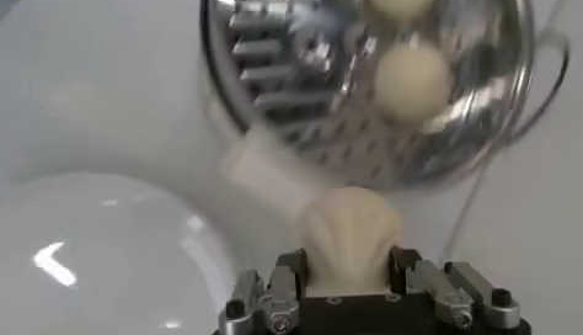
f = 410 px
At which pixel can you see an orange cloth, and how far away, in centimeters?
I don't see an orange cloth.
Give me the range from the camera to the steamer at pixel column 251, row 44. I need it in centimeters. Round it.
The depth is 36 centimeters.
